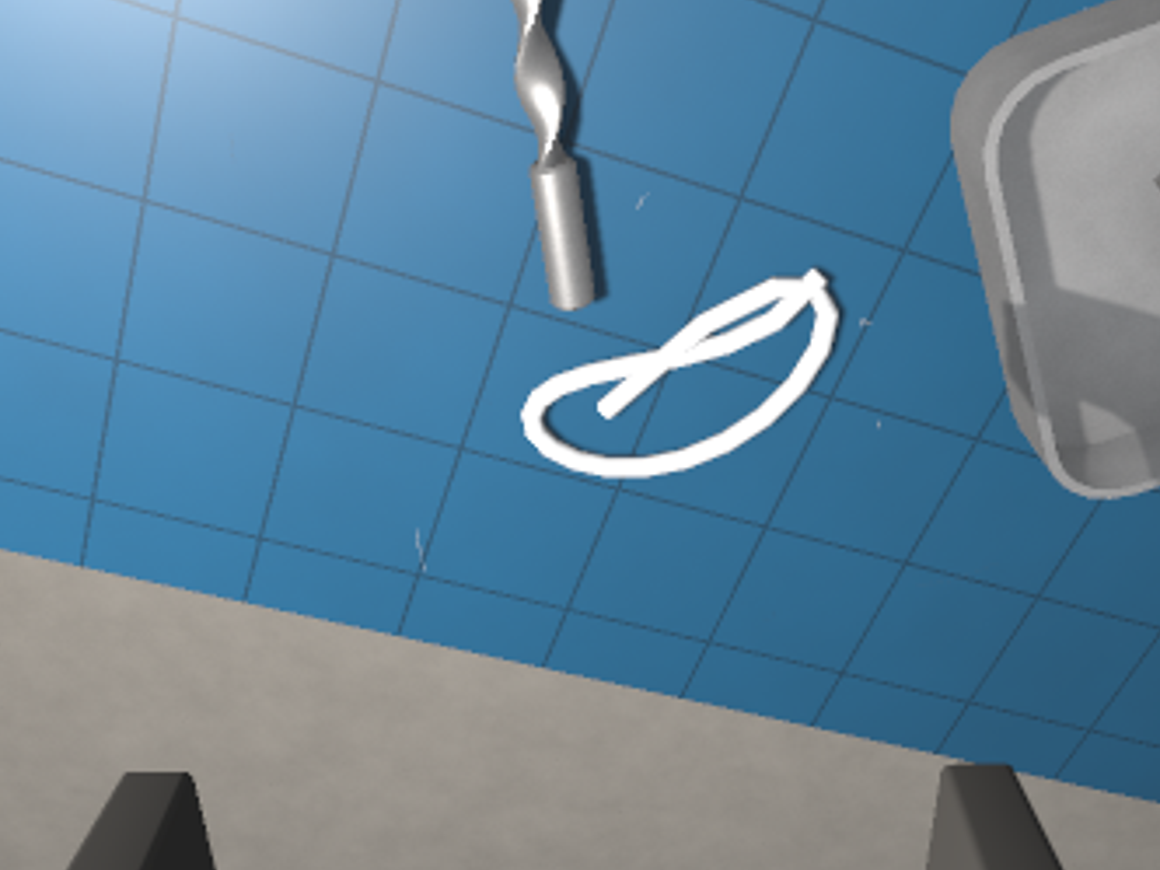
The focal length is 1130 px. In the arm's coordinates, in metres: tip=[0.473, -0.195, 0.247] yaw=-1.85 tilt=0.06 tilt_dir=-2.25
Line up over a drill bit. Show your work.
Drill bit: pixel (546, 124)
Where the gripper would land: (551, 137)
Gap right in the image ≈ -0.002 m
Gap up in the image ≈ 0.004 m
Image right, in the arm's axes = (cos(yaw), sin(yaw)) = (cos(-1.85), sin(-1.85)) = (-0.276, -0.961)
Image up, in the arm's axes = (-sin(yaw), cos(yaw)) = (0.961, -0.276)
Move = gap right × image right + gap up × image up = -0.002 × (-0.276, -0.961) + 0.004 × (0.961, -0.276) = (0.004, 0.001) m
Target = tip + move = (0.473, -0.195) + (0.004, 0.001) = (0.477, -0.194) m
Length of the move = √(0.004² + 0.001²) = 0.004 m
Lined up before moving (within 0.02 m)? 0.004 < 0.02, so yes
